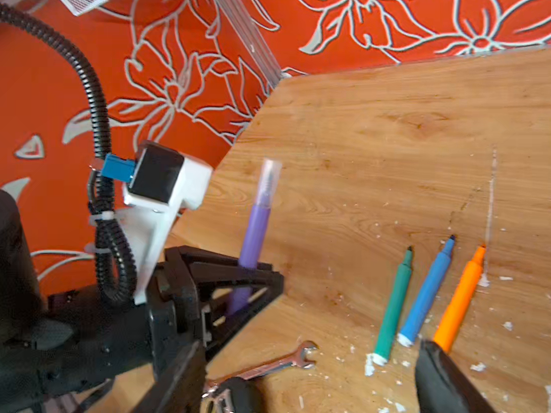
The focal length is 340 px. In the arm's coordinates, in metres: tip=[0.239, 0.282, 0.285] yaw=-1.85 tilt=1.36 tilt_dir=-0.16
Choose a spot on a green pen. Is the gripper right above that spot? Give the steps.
Green pen: pixel (394, 306)
Going straight down, the gripper lands: below the image
Gap right in the image: about -0.037 m
Gap up in the image: about 0.143 m
Image right, in the arm's axes = (cos(yaw), sin(yaw)) = (cos(-1.85), sin(-1.85)) = (-0.276, -0.961)
Image up, in the arm's axes = (-sin(yaw), cos(yaw)) = (0.961, -0.276)
Move = gap right * image right + gap up * image up = -0.037 * (-0.276, -0.961) + 0.143 * (0.961, -0.276) = (0.148, -0.004) m
New position = tip + move = (0.239, 0.282) + (0.148, -0.004) = (0.387, 0.278) m
Distance to move = sqrt(0.148^2 + (-0.004)^2) = 0.148 m
Lined up (within 0.02 m)? 0.148 >= 0.02, so no
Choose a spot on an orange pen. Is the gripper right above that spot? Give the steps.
Orange pen: pixel (461, 300)
Going straight down, the gripper lands: below the image
Gap right in the image: about 0.029 m
Gap up in the image: about 0.131 m
Image right, in the arm's axes = (cos(yaw), sin(yaw)) = (cos(-1.85), sin(-1.85)) = (-0.276, -0.961)
Image up, in the arm's axes = (-sin(yaw), cos(yaw)) = (0.961, -0.276)
Move = gap right * image right + gap up * image up = 0.029 * (-0.276, -0.961) + 0.131 * (0.961, -0.276) = (0.118, -0.064) m
New position = tip + move = (0.239, 0.282) + (0.118, -0.064) = (0.357, 0.218) m
Distance to move = sqrt(0.118^2 + (-0.064)^2) = 0.134 m
Lined up (within 0.02 m)? 0.134 >= 0.02, so no
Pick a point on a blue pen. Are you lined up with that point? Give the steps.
Blue pen: pixel (427, 292)
Going straight down, the gripper lands: below the image
Gap right in the image: about -0.001 m
Gap up in the image: about 0.148 m
Image right, in the arm's axes = (cos(yaw), sin(yaw)) = (cos(-1.85), sin(-1.85)) = (-0.276, -0.961)
Image up, in the arm's axes = (-sin(yaw), cos(yaw)) = (0.961, -0.276)
Move = gap right * image right + gap up * image up = -0.001 * (-0.276, -0.961) + 0.148 * (0.961, -0.276) = (0.143, -0.040) m
New position = tip + move = (0.239, 0.282) + (0.143, -0.040) = (0.382, 0.242) m
Distance to move = sqrt(0.143^2 + (-0.040)^2) = 0.148 m
Lined up (within 0.02 m)? 0.148 >= 0.02, so no
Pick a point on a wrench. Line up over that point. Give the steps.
Wrench: pixel (283, 363)
Going straight down, the gripper lands: below the image
Gap right in the image: about -0.177 m
Gap up in the image: about 0.119 m
Image right, in the arm's axes = (cos(yaw), sin(yaw)) = (cos(-1.85), sin(-1.85)) = (-0.276, -0.961)
Image up, in the arm's axes = (-sin(yaw), cos(yaw)) = (0.961, -0.276)
Move = gap right * image right + gap up * image up = -0.177 * (-0.276, -0.961) + 0.119 * (0.961, -0.276) = (0.163, 0.137) m
New position = tip + move = (0.239, 0.282) + (0.163, 0.137) = (0.402, 0.419) m
Distance to move = sqrt(0.163^2 + 0.137^2) = 0.213 m
Lined up before moving (within 0.02 m)? 0.213 >= 0.02, so no
